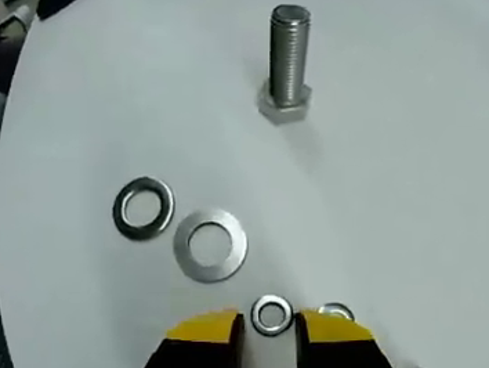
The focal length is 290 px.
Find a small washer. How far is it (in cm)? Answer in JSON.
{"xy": [268, 302], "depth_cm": 12.5}
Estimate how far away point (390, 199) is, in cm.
14.7
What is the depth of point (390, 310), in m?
0.12
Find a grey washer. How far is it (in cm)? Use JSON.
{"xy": [198, 271], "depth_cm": 13.2}
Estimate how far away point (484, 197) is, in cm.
14.5
